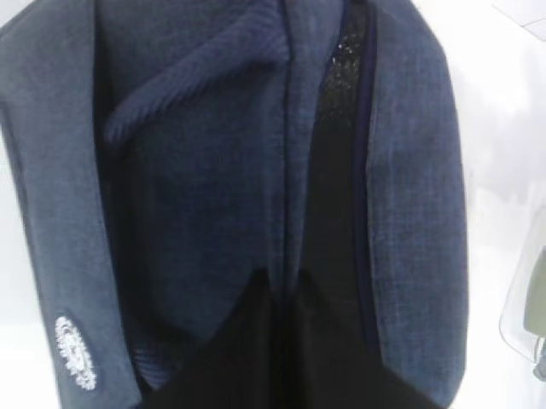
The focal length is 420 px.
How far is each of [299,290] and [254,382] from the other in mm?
35

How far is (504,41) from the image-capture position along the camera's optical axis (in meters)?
0.475

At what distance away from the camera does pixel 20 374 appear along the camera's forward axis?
0.801ft

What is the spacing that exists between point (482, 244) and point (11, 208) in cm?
43.4

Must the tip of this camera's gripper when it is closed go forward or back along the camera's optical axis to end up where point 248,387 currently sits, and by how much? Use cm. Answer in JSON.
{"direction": "back", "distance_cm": 5.4}

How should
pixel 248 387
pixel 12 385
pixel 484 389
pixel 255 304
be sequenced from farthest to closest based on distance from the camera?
pixel 484 389 > pixel 12 385 > pixel 255 304 > pixel 248 387

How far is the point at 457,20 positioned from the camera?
440mm

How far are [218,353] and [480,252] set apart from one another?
44.4cm

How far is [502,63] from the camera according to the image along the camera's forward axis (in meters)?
0.471

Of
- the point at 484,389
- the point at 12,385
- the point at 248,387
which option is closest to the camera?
the point at 248,387

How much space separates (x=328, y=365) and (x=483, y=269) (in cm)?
44.3

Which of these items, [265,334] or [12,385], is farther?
[12,385]

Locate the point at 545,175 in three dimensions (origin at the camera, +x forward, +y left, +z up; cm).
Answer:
(50.8, -32.7, 1.8)

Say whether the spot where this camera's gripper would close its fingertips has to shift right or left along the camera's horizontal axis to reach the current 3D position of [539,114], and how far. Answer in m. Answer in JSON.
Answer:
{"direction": "right", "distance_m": 0.314}

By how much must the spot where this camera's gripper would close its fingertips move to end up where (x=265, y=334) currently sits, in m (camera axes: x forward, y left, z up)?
(-0.035, 0.004, 0.006)

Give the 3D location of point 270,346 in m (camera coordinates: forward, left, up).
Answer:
(0.083, 0.001, -0.031)

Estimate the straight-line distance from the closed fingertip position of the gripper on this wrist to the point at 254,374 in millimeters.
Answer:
50

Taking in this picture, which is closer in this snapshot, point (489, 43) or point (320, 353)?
point (320, 353)

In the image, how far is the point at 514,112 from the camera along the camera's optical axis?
18.90 inches

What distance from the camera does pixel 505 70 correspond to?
0.473 m

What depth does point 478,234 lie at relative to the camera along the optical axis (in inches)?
17.80

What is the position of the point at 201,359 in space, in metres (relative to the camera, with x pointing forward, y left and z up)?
(0.075, 0.013, -0.030)

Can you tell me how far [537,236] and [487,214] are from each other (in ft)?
0.288

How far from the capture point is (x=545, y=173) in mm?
508

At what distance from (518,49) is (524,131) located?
0.309ft

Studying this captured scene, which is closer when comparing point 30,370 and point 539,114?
point 30,370

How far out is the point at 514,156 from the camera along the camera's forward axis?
48.3cm
